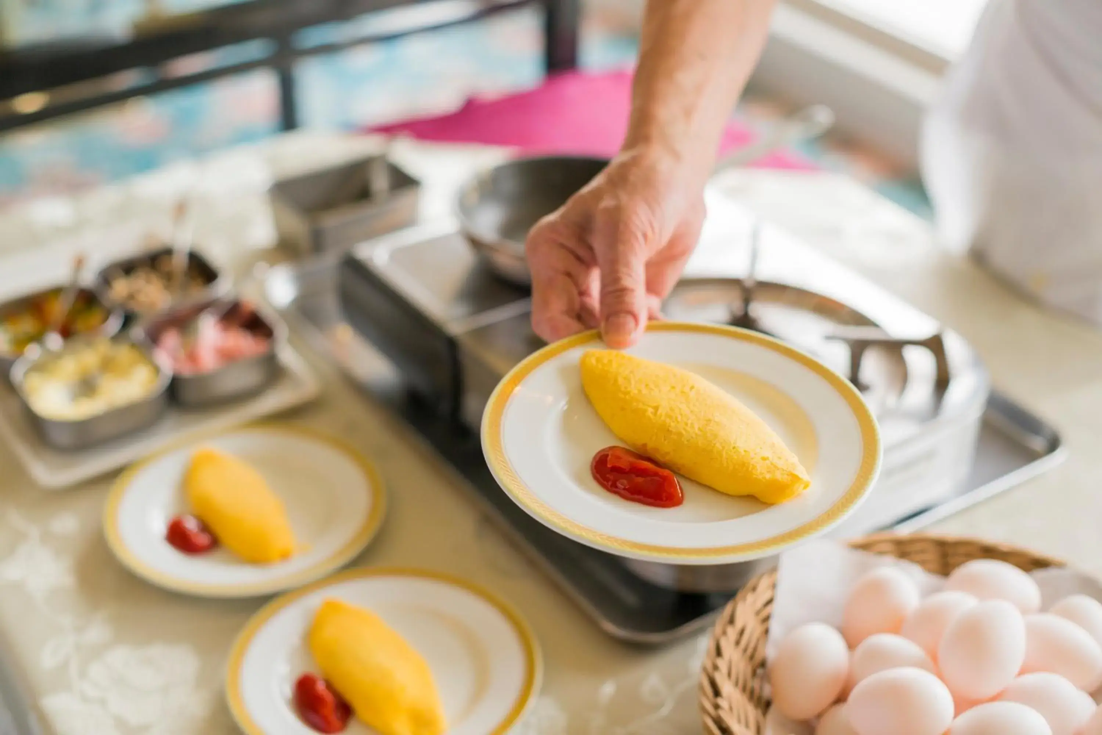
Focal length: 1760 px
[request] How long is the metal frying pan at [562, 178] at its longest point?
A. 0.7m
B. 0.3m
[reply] B.
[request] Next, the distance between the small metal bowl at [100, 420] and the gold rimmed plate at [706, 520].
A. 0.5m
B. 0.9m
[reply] A.
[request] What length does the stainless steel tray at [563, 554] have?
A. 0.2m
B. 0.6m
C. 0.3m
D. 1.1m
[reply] B.
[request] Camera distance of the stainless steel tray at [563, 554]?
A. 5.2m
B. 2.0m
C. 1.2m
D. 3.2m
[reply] C.
